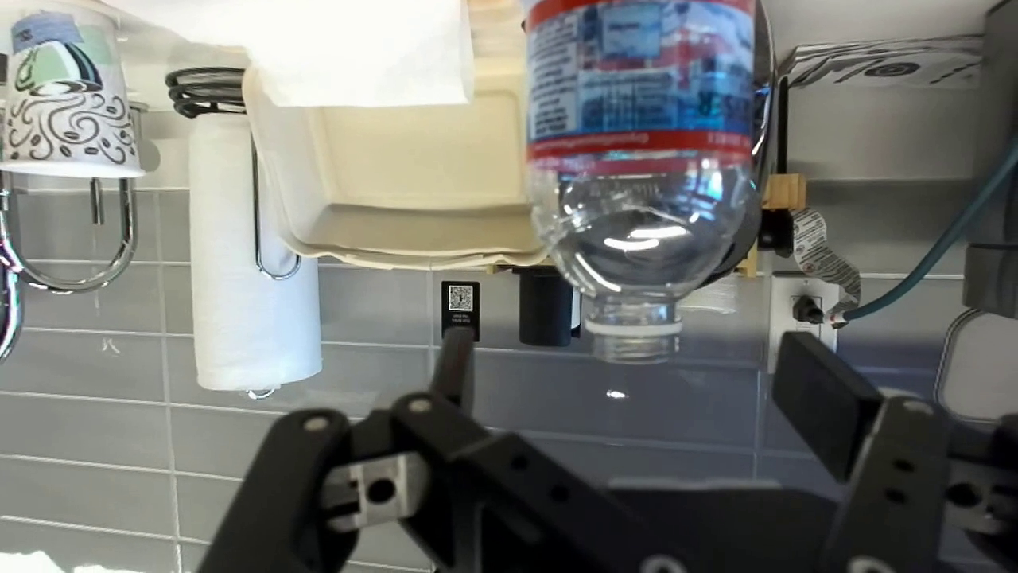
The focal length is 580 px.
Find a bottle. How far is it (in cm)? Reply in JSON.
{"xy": [641, 62], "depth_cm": 13.9}
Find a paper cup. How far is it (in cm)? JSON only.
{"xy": [68, 130], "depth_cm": 40.5}
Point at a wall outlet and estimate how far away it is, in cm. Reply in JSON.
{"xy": [793, 287], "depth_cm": 63.3}
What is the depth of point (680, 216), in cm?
15.1
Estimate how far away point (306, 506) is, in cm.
8.8
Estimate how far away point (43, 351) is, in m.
0.877
